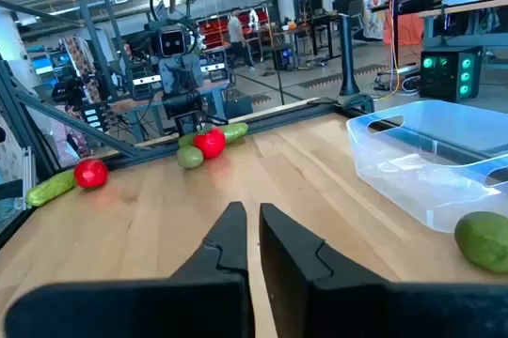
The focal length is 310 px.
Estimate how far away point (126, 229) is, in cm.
46.5
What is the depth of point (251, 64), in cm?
496.9
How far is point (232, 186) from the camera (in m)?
0.516
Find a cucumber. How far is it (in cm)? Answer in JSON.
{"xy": [51, 189], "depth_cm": 64.4}
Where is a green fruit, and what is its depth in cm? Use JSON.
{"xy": [491, 239], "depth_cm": 25.1}
